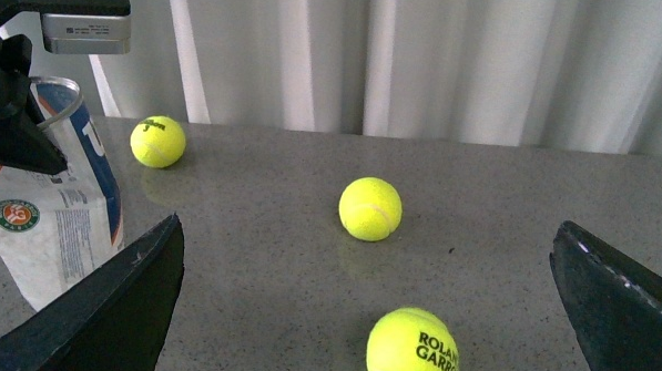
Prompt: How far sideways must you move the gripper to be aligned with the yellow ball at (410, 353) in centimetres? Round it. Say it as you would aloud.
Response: Five centimetres right.

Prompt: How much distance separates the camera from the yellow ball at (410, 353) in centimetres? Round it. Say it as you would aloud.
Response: Thirty centimetres.

